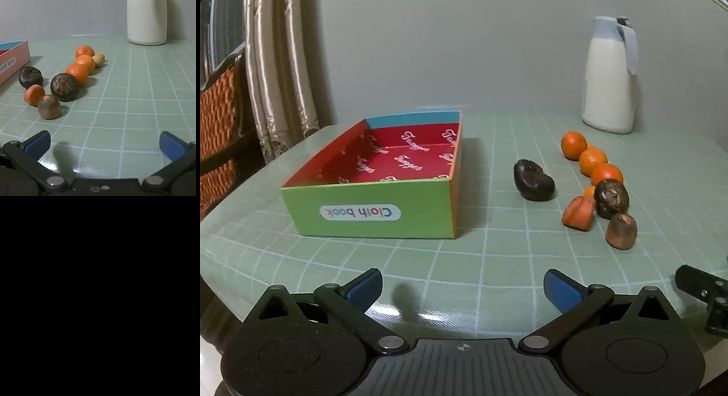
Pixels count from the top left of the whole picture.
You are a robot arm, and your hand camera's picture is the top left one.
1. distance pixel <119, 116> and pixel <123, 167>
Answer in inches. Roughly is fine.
3 inches
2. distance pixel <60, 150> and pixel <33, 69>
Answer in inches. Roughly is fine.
8 inches
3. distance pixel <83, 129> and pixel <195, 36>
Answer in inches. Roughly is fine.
24 inches
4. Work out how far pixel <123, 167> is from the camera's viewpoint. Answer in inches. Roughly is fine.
6 inches
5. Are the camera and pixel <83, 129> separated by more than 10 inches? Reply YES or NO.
NO
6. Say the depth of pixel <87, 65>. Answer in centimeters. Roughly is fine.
31 centimeters
